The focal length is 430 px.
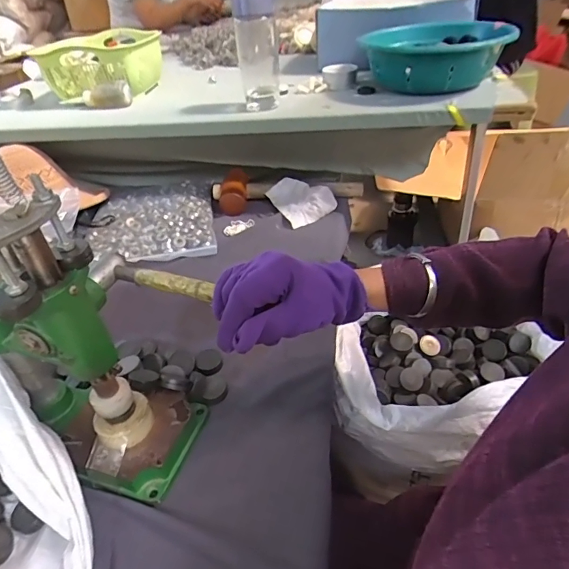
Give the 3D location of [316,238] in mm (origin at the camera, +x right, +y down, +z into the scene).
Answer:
(59, -86, 807)

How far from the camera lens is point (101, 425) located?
0.437 metres

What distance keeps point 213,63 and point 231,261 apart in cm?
73.7

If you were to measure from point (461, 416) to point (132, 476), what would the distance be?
35.9 cm

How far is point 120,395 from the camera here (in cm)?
42.9

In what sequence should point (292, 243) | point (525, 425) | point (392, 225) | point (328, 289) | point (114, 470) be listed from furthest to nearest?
point (392, 225)
point (292, 243)
point (114, 470)
point (328, 289)
point (525, 425)

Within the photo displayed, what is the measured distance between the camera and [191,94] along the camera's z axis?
0.956 metres

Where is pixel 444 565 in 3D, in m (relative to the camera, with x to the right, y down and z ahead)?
(0.089, 0.156, 0.240)

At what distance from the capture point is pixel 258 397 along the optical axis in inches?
20.19

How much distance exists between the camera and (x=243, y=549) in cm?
37.9

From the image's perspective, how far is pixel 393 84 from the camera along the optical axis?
29.20 inches

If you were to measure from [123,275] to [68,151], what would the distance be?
0.649 meters

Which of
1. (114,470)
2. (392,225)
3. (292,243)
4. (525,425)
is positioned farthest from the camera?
(392,225)

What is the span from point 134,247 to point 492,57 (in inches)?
27.24

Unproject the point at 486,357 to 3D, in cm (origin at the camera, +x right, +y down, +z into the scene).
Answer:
(30.6, 11.1, 65.5)

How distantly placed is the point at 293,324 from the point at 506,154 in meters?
0.783

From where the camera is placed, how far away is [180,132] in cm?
79.7

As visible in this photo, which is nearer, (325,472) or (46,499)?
(46,499)

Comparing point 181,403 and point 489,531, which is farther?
point 181,403

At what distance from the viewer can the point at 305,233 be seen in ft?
2.633

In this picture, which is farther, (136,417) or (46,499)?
(136,417)

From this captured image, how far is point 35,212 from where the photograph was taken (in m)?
0.319

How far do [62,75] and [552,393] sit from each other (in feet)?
3.381
